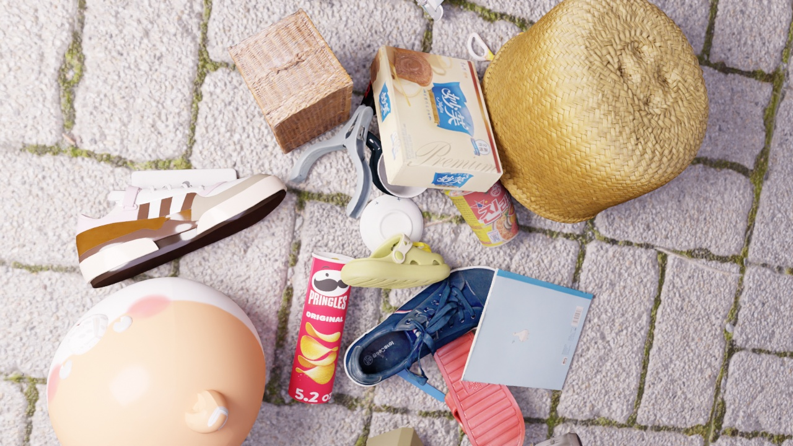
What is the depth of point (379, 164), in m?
0.811
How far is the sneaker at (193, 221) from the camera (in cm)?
80.1
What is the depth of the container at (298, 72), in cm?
76.6
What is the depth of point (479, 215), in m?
0.850
